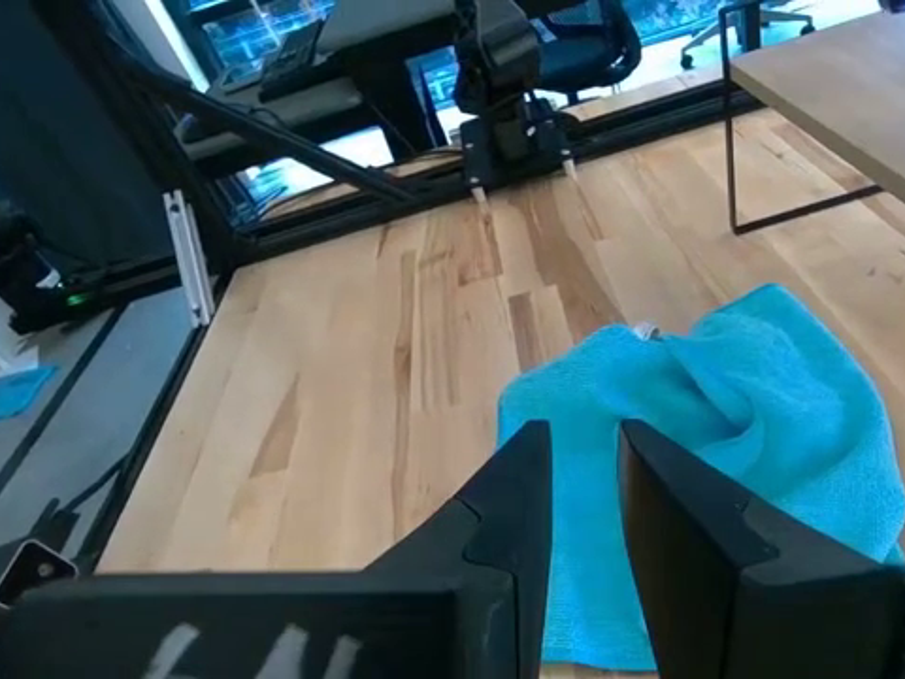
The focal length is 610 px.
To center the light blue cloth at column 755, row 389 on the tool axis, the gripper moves 0.11 meters to the right and 0.08 meters down.
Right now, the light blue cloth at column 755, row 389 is 0.24 meters from the gripper tips.
